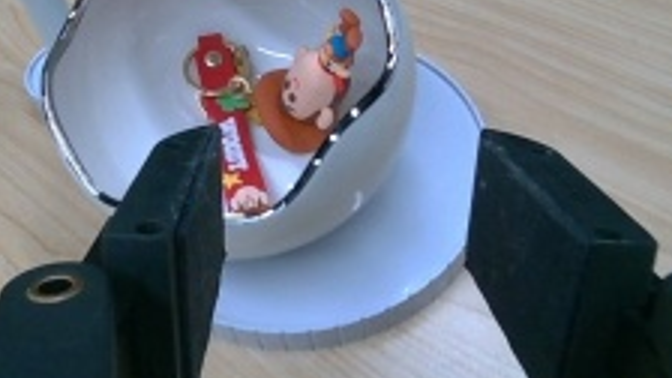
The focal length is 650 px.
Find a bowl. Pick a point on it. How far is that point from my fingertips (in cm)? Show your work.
Where the fingertips would meet: at (347, 196), depth ≈ 11.2 cm
Bowl: at (238, 28), depth ≈ 30.2 cm
Forward = object depth - fingertip depth = 30.2 - 11.2 = 19.0 cm
Right of the fingertips ≈ -3.5 cm
Down from the fingertips ≈ -6.7 cm
Straight-line distance = √(forward² + right² + down²) = √(19.0² + (-3.5)² + (-6.7)²) = 20.4 cm
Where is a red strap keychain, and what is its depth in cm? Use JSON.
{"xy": [223, 88], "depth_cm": 29.4}
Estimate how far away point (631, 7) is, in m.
0.346
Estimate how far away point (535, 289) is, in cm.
8.3
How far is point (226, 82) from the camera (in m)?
0.296
